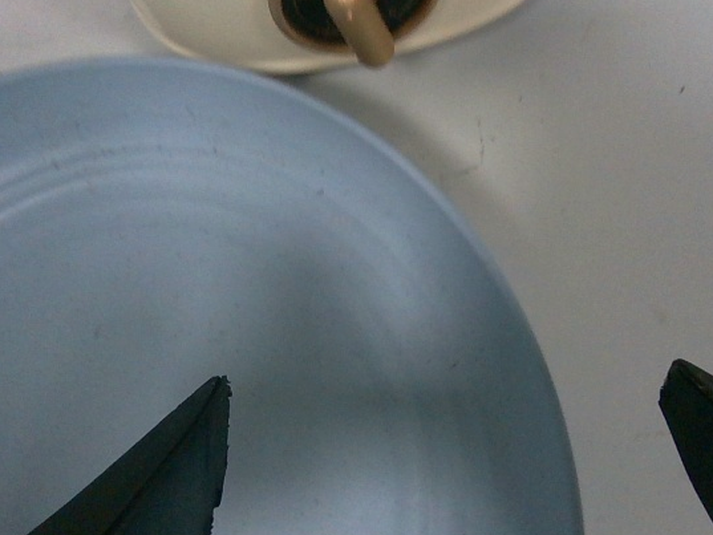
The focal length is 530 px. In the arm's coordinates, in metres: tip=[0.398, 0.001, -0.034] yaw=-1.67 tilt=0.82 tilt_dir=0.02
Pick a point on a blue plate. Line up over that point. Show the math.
Blue plate: pixel (174, 222)
Where the gripper would land: (426, 389)
Error right in the picture ≈ -0.073 m
Error up in the picture ≈ 0.046 m
Picture right, in the arm's axes = (cos(yaw), sin(yaw)) = (cos(-1.67), sin(-1.67)) = (-0.099, -0.995)
Picture up, in the arm's axes = (-sin(yaw), cos(yaw)) = (0.995, -0.099)
Move = error right × picture right + error up × picture up = -0.073 × (-0.099, -0.995) + 0.046 × (0.995, -0.099) = (0.053, 0.068) m
Goal = tip + move = (0.398, 0.001) + (0.053, 0.068) = (0.451, 0.069) m
Length of the move = √(0.053² + 0.068²) = 0.086 m
Already lined up (within 0.02 m)? 0.086 ≥ 0.02, so no
